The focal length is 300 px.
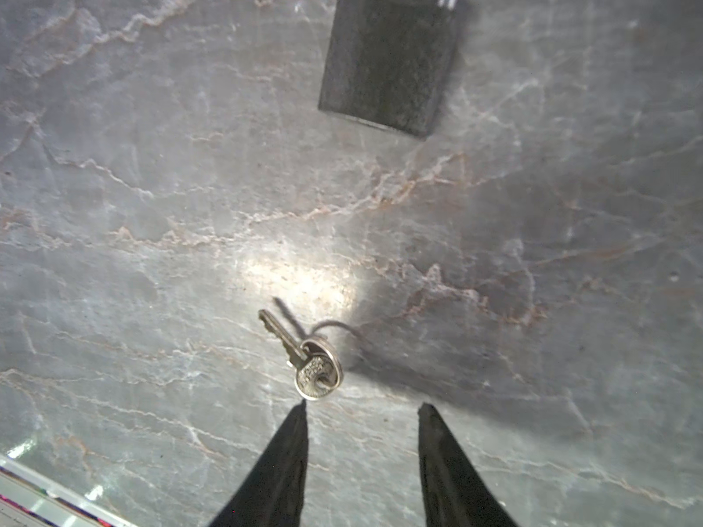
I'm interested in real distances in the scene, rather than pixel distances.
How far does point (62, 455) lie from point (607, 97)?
0.991 feet

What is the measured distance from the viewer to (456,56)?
0.079 m

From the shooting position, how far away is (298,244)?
0.351 ft

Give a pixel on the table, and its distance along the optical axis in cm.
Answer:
(118, 205), 12.4 cm

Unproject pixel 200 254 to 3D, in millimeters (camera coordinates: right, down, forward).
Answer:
(-60, -4, 120)

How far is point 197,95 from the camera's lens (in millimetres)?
102

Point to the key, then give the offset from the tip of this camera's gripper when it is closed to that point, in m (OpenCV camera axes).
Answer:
[301,360], offset (-0.022, -0.011, 0.024)

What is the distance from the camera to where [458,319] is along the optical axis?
99 mm

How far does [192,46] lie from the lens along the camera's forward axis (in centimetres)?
9.7

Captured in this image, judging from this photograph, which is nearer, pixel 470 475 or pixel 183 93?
pixel 470 475

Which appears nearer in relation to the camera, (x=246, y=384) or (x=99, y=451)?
(x=246, y=384)

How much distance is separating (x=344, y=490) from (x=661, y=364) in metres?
0.127

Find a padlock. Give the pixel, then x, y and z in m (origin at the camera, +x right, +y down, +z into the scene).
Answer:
(387, 64), at (0.010, -0.049, 0.076)

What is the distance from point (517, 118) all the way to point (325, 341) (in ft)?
0.306

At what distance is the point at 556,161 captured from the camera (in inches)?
3.13

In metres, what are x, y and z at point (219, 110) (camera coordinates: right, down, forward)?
(-0.045, -0.049, 0.101)

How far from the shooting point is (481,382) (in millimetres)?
103

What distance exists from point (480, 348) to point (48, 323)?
0.670 ft

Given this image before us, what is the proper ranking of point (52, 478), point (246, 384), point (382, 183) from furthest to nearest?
point (52, 478), point (246, 384), point (382, 183)

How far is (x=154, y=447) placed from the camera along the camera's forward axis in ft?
0.530
